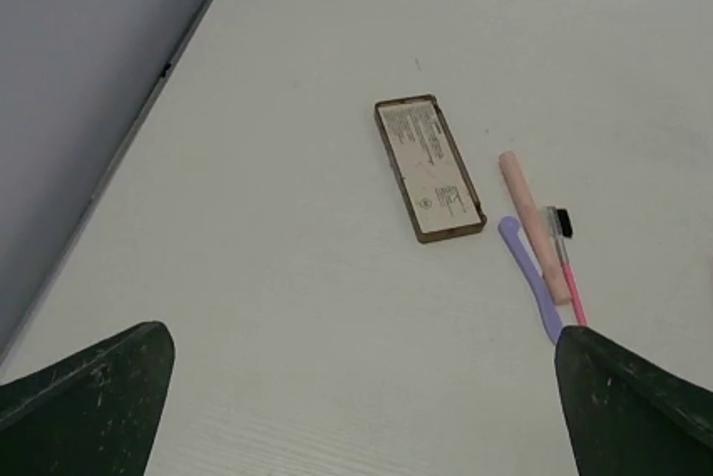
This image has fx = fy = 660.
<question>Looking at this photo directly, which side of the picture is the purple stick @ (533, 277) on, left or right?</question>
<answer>right</answer>
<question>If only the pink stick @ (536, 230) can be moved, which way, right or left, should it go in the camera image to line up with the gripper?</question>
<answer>left</answer>
